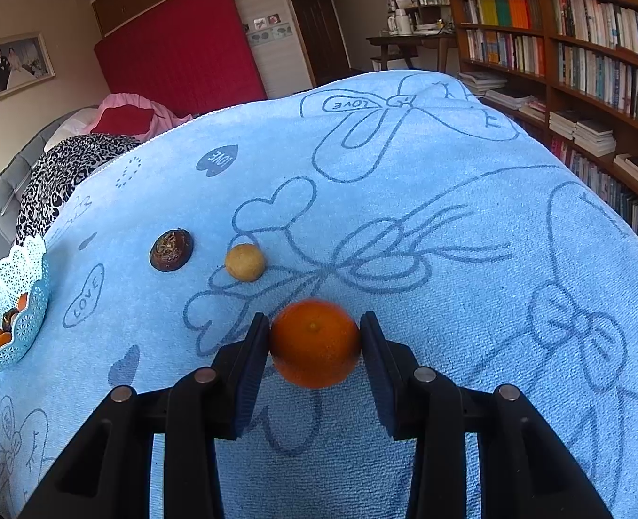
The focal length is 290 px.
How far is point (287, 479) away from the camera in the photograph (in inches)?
3.97

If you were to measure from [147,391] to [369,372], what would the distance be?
0.464 ft

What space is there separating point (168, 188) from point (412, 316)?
32.5 cm

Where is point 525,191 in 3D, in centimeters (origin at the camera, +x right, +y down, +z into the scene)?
(16.2, -5.1, 17.9)

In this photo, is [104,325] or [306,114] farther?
[306,114]

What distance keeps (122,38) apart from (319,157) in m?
3.858

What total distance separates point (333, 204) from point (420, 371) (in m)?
0.163

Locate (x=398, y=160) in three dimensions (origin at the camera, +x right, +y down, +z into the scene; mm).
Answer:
(71, -87, 241)

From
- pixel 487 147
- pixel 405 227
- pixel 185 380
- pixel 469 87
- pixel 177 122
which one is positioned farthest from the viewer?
pixel 177 122

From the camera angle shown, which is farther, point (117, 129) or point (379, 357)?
point (117, 129)

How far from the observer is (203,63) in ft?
8.358

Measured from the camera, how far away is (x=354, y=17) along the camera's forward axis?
10.852ft

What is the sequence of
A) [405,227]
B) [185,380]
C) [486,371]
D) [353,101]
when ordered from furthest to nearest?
[353,101]
[405,227]
[486,371]
[185,380]

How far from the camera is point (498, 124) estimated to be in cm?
25.4

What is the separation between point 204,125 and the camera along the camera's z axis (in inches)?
16.52

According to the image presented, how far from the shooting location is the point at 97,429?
49 mm

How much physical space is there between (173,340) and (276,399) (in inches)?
3.39

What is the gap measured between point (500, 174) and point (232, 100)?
342.6cm

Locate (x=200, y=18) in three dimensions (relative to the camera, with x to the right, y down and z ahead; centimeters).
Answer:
(-133.7, -269.4, 219.3)

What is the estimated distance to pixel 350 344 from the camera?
0.112 m

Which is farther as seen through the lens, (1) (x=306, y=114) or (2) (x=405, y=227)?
(1) (x=306, y=114)

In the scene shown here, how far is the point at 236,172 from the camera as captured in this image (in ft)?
0.990

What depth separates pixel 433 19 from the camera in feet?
5.408
